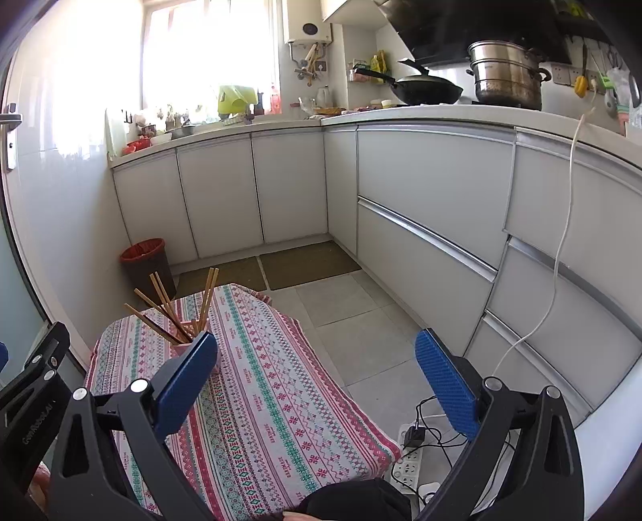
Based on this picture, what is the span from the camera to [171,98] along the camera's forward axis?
129.5cm

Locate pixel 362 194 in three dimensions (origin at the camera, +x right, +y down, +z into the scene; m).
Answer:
(0.197, -0.302, 1.027)

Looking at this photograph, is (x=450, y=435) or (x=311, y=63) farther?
(x=311, y=63)

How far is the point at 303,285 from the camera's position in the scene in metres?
1.211

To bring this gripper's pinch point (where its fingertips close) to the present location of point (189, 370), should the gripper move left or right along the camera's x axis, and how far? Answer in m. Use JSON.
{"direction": "left", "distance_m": 0.051}

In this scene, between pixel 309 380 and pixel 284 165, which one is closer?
pixel 309 380

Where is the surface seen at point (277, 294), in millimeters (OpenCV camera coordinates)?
(-185, 138, 1156)

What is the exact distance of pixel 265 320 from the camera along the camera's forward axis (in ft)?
2.046

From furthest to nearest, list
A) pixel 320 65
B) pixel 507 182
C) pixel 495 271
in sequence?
1. pixel 320 65
2. pixel 495 271
3. pixel 507 182

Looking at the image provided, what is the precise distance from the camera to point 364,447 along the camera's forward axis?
0.321 metres

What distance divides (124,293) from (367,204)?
1250 mm

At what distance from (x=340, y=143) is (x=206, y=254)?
0.964 meters

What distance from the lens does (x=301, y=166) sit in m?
1.303

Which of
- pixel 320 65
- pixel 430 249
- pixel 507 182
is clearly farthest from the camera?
pixel 320 65

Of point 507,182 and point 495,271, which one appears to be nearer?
point 507,182

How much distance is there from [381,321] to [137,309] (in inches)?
48.53

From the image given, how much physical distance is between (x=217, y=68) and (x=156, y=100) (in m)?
0.523

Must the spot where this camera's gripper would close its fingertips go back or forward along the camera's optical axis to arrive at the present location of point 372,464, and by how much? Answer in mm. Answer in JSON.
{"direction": "forward", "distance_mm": 164}

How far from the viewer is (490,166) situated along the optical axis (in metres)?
0.414

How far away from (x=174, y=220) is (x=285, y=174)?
2.198 ft

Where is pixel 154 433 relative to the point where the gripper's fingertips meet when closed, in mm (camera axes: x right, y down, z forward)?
(-46, 10, -84)

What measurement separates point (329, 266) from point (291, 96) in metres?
1.301

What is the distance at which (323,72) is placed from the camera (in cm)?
147.5

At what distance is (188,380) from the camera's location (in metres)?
0.079

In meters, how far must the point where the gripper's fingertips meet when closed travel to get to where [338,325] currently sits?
0.856

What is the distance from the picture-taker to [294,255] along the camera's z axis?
58.31 inches

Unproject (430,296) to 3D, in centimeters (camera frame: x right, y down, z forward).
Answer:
(37.3, 10.3, 75.0)
